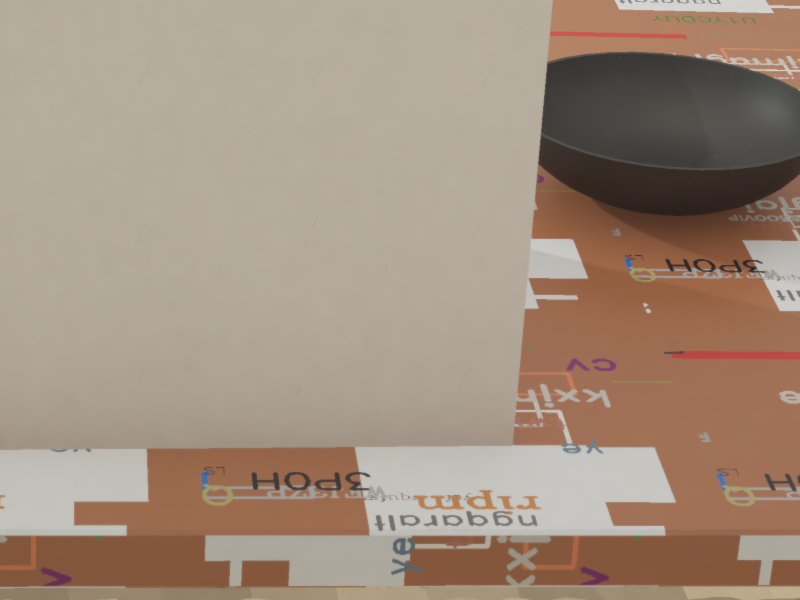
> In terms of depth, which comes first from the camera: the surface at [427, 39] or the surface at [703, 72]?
The surface at [427, 39].
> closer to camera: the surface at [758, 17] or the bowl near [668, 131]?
The bowl near [668, 131].
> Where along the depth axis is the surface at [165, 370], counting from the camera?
1.19 metres.
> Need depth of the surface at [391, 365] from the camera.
1.21 metres.
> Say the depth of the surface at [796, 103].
1.55 metres.
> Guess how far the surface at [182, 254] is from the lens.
1.17 metres.
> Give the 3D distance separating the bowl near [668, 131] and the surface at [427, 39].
0.47 metres.
